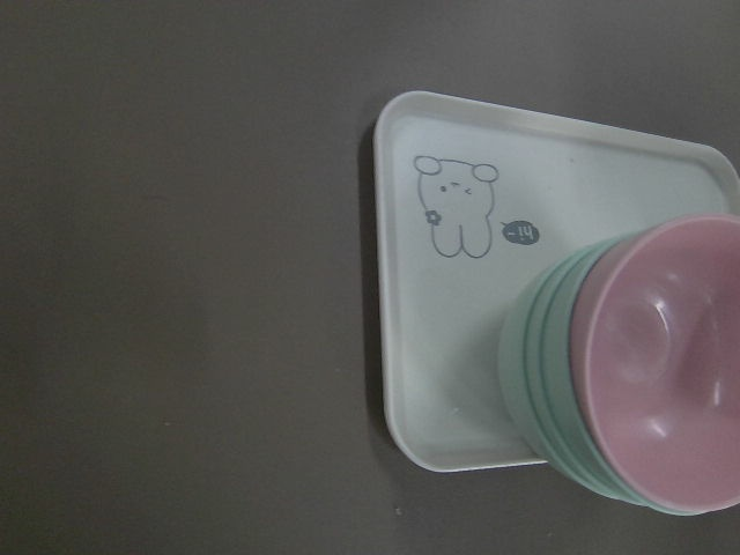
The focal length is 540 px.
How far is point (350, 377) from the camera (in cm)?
29.0
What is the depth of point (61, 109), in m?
0.26
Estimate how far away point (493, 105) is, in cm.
34.3
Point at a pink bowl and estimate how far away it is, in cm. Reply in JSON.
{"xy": [656, 311], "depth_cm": 29.5}
